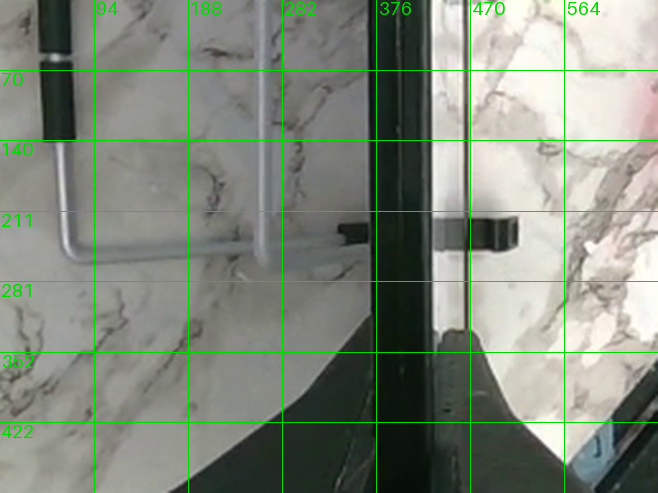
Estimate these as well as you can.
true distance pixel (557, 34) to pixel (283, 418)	354 mm.
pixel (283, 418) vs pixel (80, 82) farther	Pixel (80, 82).
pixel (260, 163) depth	366 mm.
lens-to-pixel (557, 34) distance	424 mm.
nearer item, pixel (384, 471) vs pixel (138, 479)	Pixel (384, 471).
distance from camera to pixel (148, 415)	361 mm.
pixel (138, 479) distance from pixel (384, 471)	286 mm.
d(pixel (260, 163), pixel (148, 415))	97 mm.
